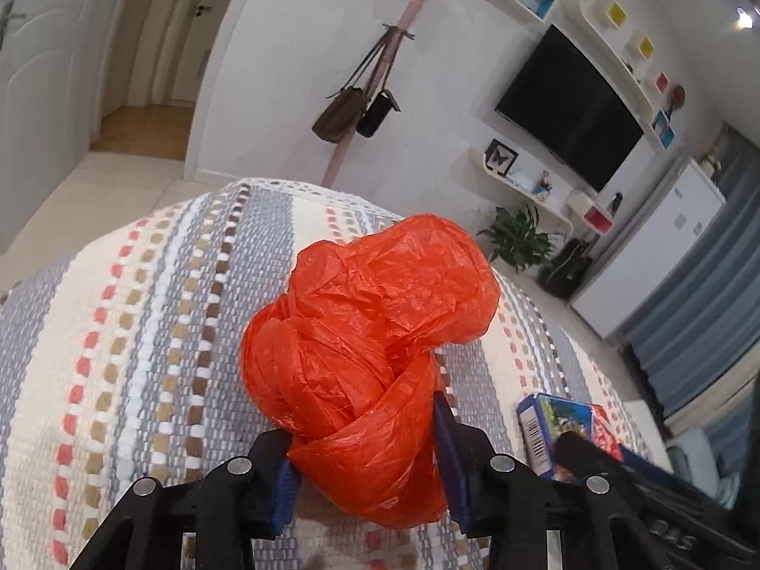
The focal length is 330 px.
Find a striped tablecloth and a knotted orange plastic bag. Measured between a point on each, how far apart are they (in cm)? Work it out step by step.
Striped tablecloth: at (122, 374), depth ≈ 10.8 cm
Knotted orange plastic bag: at (373, 353), depth ≈ 10.7 cm
Offset across the image ≈ 10.7 cm
Depth offset = 10.8 - 10.7 = 0.1 cm
Straight-line distance = √(offset across the image² + depth offset²) = √(10.7² + 0.1²) = 10.7 cm
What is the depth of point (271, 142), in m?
1.372
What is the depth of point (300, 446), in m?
0.086
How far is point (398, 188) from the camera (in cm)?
169.0
